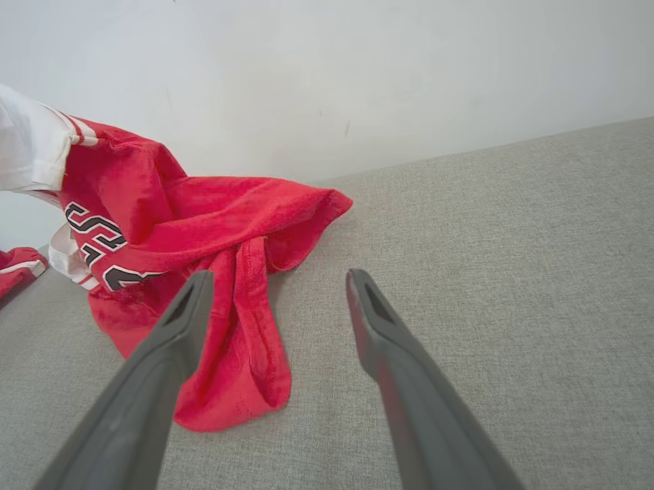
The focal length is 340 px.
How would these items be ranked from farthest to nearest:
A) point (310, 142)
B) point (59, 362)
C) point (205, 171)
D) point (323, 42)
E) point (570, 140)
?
point (205, 171) > point (310, 142) > point (323, 42) > point (570, 140) > point (59, 362)

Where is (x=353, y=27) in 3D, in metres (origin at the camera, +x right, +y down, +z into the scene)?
(0.033, -0.278, 0.426)

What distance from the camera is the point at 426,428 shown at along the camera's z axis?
66mm

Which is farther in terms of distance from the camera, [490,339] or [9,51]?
[9,51]

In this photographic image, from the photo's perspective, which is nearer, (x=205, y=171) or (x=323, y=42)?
(x=323, y=42)

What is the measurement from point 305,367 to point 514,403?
11.5 cm

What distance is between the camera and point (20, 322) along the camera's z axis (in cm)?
34.5

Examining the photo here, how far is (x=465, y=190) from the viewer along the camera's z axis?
31.8cm

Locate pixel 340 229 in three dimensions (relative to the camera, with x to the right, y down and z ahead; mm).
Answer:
(12, -15, 316)

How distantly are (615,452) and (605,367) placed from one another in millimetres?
41

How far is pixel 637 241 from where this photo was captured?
0.232 meters

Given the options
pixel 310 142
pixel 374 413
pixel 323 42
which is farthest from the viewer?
pixel 310 142

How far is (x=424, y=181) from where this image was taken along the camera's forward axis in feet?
1.151

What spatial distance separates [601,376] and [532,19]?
41.6cm

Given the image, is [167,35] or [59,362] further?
[167,35]

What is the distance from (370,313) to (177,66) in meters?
0.533

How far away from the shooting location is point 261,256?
0.248 meters

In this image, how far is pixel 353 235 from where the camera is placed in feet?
0.997

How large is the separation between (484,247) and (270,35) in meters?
0.388

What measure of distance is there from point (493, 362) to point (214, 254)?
0.646ft

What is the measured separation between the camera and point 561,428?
16.6cm

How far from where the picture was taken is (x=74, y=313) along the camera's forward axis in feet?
1.058

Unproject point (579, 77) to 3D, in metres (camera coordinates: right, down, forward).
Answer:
(0.316, -0.211, 0.440)
